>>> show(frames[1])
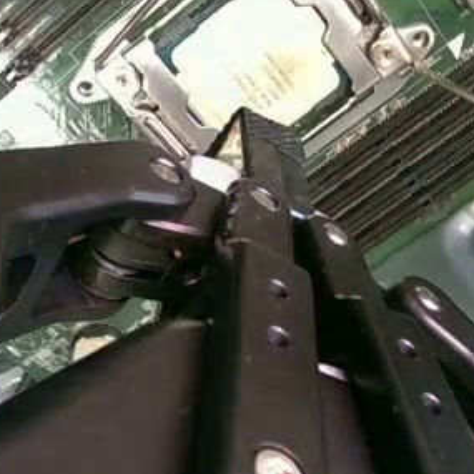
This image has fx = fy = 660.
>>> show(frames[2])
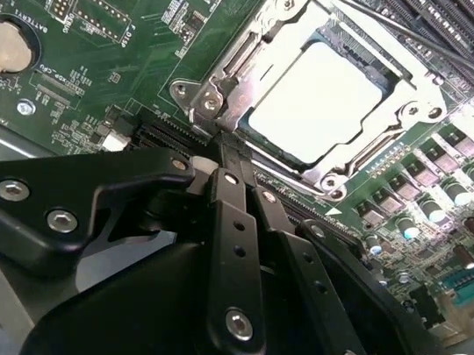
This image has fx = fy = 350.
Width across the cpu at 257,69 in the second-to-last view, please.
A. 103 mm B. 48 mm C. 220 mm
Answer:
B. 48 mm
